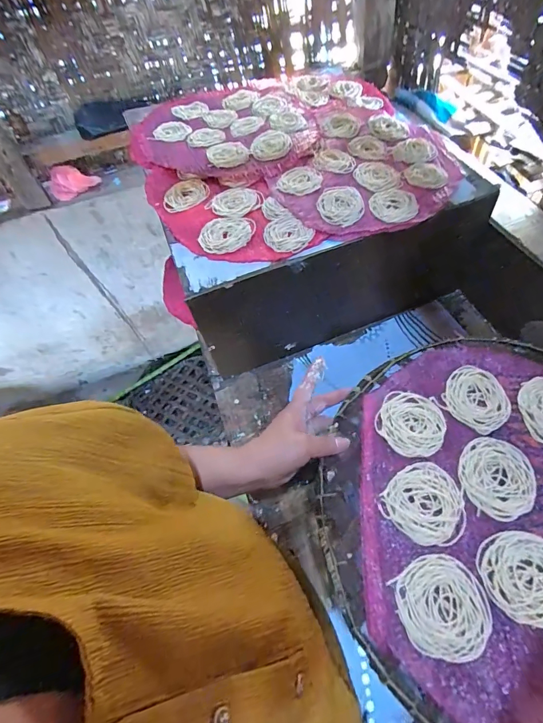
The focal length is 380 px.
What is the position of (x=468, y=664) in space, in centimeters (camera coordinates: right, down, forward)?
(16.0, 24.0, 31.1)

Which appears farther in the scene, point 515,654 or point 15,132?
point 15,132

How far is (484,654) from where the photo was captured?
0.313 metres

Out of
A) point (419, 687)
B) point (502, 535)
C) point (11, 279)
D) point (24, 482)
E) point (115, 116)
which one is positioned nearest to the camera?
point (24, 482)

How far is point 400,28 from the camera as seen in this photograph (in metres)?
0.896

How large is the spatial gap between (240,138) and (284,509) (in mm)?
655

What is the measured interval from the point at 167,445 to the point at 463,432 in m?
0.306

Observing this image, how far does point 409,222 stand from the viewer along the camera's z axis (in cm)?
53.7

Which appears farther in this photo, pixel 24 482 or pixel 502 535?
pixel 502 535

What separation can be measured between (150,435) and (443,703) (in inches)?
11.90

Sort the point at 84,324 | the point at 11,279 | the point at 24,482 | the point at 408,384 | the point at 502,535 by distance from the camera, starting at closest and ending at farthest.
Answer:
the point at 24,482 → the point at 502,535 → the point at 408,384 → the point at 11,279 → the point at 84,324

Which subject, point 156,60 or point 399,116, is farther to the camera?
point 156,60

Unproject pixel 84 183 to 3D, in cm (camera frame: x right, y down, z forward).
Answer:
(-50.2, -49.3, 104.2)

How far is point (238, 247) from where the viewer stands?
1.811ft

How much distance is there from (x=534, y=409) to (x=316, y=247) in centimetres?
34.5

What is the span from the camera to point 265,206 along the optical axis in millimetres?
583

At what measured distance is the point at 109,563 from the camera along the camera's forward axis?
22.5cm

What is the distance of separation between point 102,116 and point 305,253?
80.0 cm

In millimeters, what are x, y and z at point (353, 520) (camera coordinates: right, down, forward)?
(82, 151, 374)

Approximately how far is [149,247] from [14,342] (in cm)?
59.2

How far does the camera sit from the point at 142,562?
0.238 meters

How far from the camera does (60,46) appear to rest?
92.0cm

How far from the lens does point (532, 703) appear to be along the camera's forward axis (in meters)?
0.296
